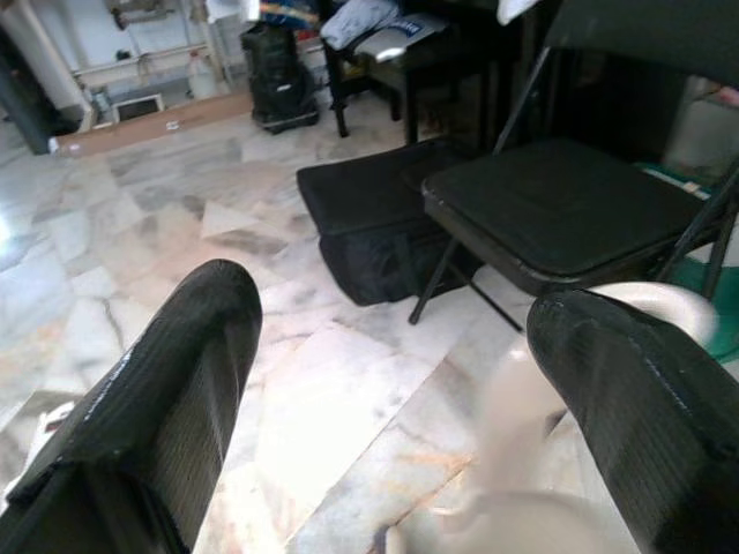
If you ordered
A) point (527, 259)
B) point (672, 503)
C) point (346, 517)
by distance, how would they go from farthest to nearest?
point (346, 517)
point (527, 259)
point (672, 503)

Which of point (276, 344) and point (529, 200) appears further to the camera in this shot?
point (276, 344)

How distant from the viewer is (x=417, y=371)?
1.036 m

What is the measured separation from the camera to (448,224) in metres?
0.810

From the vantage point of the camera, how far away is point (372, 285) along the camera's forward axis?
1154 mm

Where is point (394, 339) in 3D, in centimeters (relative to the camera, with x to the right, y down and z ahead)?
(4.7, 15.8, 111.3)

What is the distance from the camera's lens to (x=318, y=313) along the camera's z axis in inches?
47.61

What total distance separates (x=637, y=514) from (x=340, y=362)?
3.377ft

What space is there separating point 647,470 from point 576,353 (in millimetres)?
23

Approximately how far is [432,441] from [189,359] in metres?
0.910

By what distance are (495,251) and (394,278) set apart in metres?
0.462

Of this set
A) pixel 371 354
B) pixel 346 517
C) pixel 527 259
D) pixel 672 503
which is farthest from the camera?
pixel 371 354

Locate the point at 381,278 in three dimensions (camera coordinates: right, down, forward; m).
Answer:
(0.017, 0.012, 1.138)

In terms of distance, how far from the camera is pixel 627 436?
71mm

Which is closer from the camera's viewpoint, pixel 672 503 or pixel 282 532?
pixel 672 503

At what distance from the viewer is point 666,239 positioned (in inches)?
26.87

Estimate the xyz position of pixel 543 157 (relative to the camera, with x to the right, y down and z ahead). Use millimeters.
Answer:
(318, -219, 881)

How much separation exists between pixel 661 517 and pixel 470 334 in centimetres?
105.5

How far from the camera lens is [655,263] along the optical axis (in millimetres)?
693

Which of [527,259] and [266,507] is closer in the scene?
[527,259]

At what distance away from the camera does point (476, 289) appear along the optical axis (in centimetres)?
96.1

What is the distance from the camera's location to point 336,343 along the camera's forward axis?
1.125 m

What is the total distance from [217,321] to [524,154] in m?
0.907
